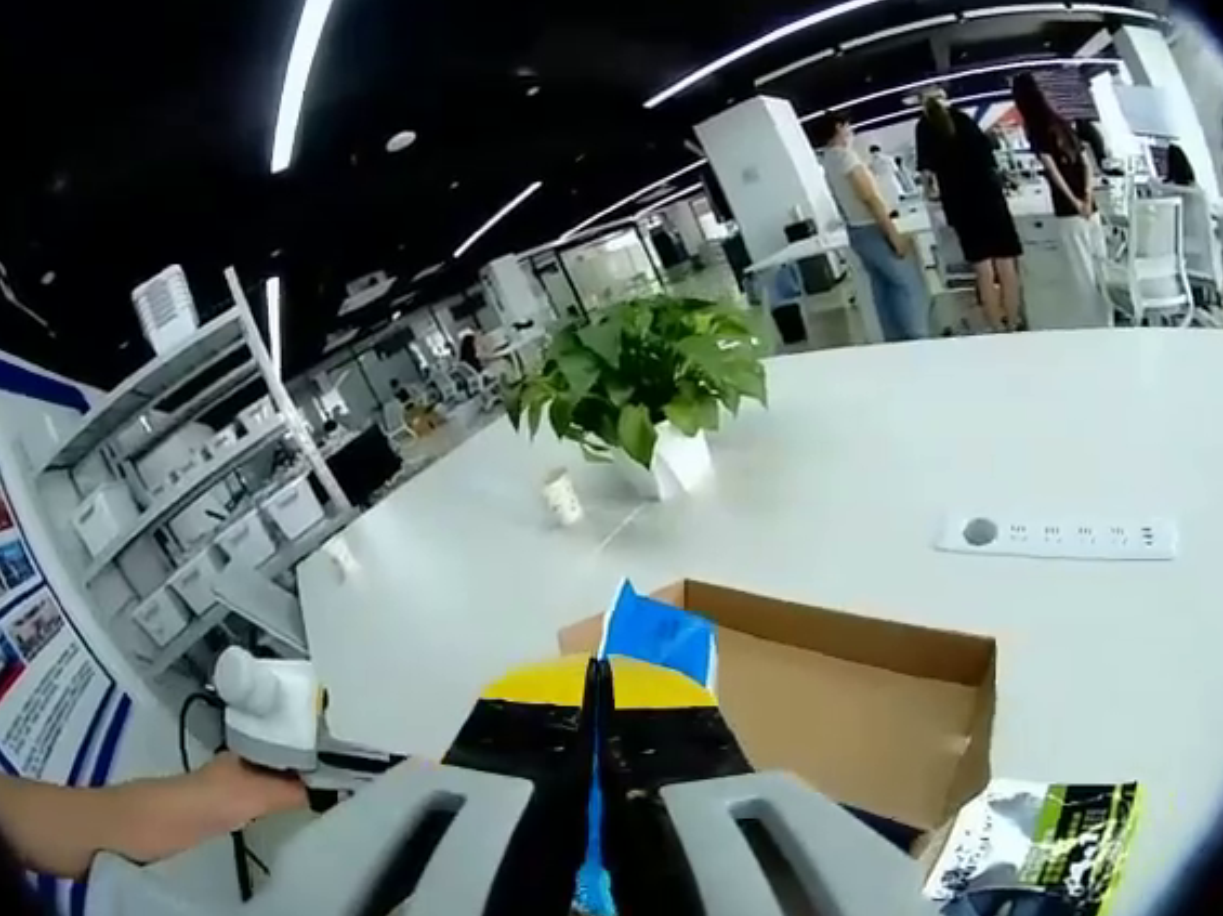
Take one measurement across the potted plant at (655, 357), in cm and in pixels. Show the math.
Actual span ≈ 26.4 cm
Opposite edges: (605, 460), (685, 299)
Span in the image = √((685 − 605)² + (460 − 299)²) = 180 px
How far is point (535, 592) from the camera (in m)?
0.62
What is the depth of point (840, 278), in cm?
373.9
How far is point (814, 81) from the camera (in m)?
3.87
